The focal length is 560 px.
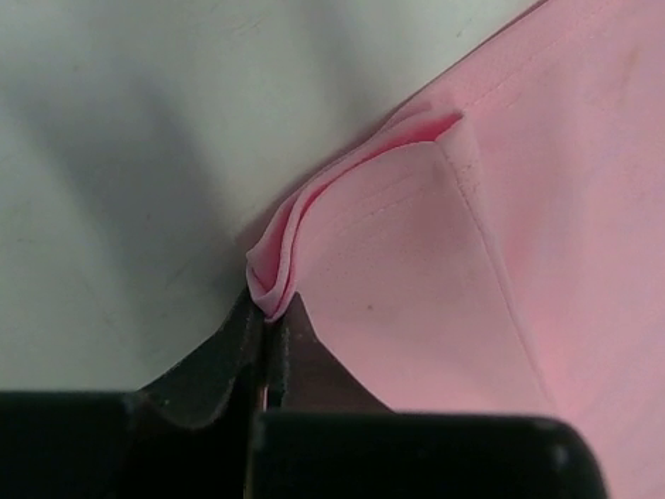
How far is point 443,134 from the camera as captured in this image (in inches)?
5.76

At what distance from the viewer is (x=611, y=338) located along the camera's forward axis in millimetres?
244

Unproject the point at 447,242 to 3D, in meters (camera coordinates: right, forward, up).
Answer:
(0.034, 0.169, 0.002)

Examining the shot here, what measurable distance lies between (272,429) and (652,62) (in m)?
0.174

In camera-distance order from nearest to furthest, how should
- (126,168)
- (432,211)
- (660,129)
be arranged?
(126,168) → (432,211) → (660,129)

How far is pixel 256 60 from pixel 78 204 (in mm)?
50

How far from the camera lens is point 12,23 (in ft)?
0.309

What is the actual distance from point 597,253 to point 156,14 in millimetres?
171

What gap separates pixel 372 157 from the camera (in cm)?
14.3

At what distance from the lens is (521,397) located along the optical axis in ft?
0.782

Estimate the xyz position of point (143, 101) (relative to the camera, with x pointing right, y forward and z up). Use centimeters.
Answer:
(-3.9, 11.1, 3.1)

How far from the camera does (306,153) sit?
0.442 feet

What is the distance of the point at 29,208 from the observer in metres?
0.113

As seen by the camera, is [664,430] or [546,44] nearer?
[546,44]

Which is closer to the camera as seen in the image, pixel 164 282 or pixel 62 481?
pixel 62 481

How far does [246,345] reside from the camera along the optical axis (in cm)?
10.1

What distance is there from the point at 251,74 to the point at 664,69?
126 mm

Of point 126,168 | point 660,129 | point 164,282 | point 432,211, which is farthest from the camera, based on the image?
point 660,129

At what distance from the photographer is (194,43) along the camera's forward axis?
0.109 m

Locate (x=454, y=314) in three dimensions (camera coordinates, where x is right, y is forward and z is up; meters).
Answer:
(0.041, 0.190, -0.022)

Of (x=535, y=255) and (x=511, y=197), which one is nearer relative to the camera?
(x=511, y=197)

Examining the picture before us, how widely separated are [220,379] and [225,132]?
6.0 centimetres
